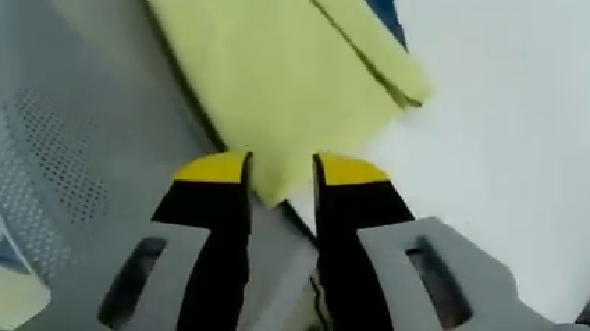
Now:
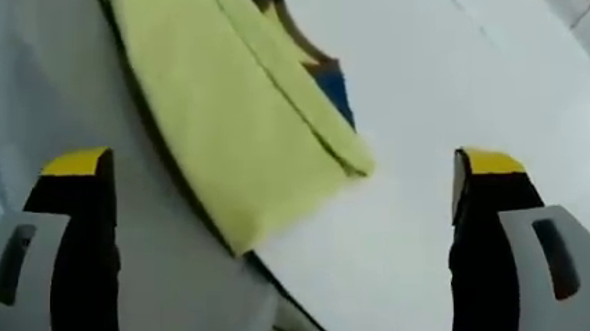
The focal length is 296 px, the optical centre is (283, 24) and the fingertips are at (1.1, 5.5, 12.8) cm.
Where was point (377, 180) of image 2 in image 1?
[435, 108]
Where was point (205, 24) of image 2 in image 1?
out of view
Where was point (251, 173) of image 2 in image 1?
[286, 107]
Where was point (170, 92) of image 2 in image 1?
[193, 25]
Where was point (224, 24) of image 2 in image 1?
out of view
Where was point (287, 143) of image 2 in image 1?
[328, 71]
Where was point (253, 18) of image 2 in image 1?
out of view
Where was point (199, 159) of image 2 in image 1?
[228, 99]
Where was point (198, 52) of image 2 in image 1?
out of view
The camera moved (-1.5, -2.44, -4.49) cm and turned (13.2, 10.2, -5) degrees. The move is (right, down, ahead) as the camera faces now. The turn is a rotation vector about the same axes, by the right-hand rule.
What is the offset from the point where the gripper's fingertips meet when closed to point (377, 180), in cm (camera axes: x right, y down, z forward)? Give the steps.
Match in image 1: (435, 108)
Lens distortion: too large to triangulate
Estimated depth: about 27.6 cm
Right of the camera: about 10.2 cm
Down from the camera: about 17.0 cm
Offset = (right, down, depth) - fingertips = (10.2, 17.0, 27.6) - (1.1, 5.5, 12.8) = (9.1, 11.5, 14.8) cm
If I closed now, would that point be between the fingertips? no
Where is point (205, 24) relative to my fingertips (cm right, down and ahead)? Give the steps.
Match in image 1: out of view, so can't triangulate
Estimated depth: about 35.7 cm
Right of the camera: about -9.6 cm
Down from the camera: about 0.0 cm
Offset = (right, down, depth) - fingertips = (-9.6, 0.0, 35.7) - (1.1, 5.5, 12.8) = (-10.7, -5.5, 22.9) cm
If I closed now, would that point be between the fingertips? no
